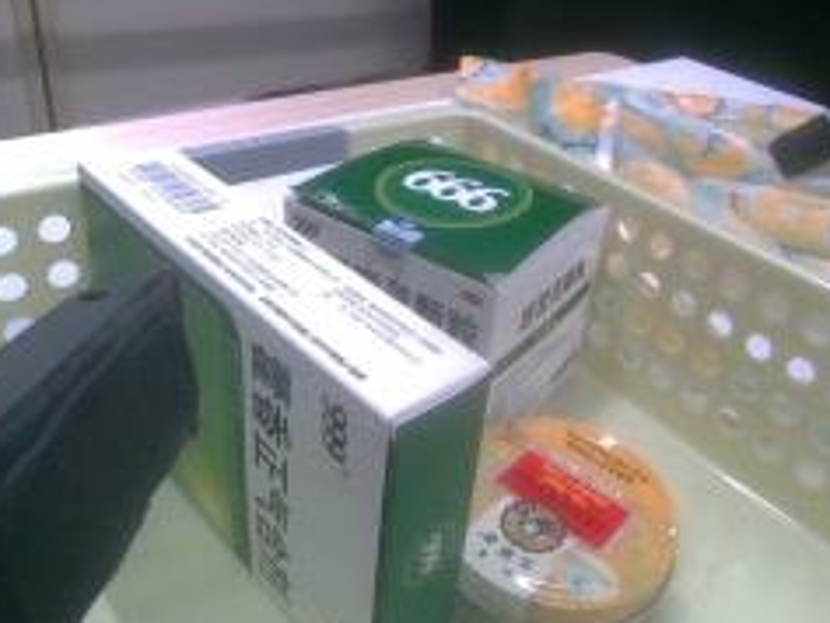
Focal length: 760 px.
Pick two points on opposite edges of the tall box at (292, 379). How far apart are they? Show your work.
True size ≈ 14.8 cm
Endpoints: (107, 163), (458, 572)
Size in the image = √((458 - 107)² + (572 - 163)²) = 539 px
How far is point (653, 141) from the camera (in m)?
0.538
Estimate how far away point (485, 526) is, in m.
0.208
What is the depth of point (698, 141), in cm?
52.9
